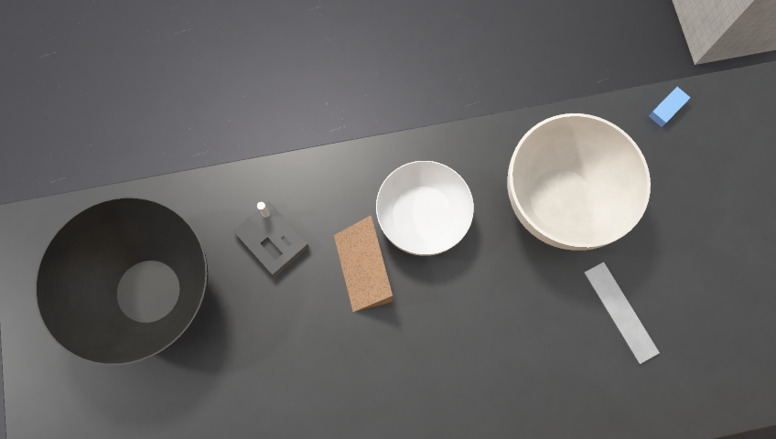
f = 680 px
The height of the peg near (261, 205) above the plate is 4 centimeters.
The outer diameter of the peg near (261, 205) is 1 centimeter.
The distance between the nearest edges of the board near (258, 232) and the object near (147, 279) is 6 centimeters.
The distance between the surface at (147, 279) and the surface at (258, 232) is 16 centimeters.
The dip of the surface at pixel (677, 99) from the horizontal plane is 0 degrees.
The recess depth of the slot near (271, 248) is 1 centimeter.
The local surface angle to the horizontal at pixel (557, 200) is 0 degrees.
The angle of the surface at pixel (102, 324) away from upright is 40 degrees.
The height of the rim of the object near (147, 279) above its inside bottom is 10 centimeters.
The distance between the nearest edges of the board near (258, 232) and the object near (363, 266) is 4 centimeters.
